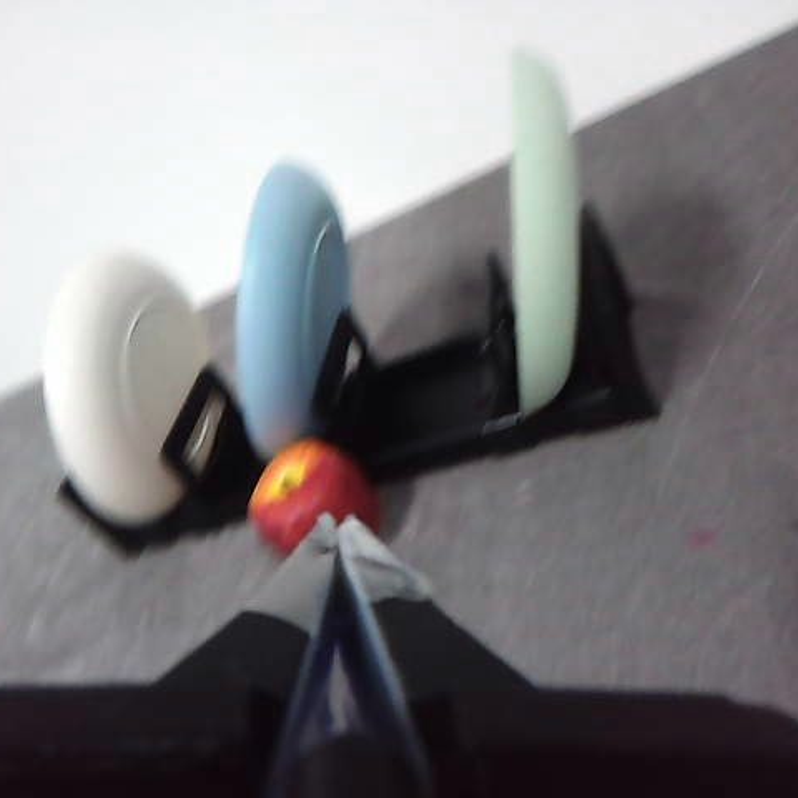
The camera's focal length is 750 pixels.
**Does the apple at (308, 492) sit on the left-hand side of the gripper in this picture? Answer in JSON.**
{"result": true}

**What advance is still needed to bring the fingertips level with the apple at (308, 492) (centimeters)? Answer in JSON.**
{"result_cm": 24.6}

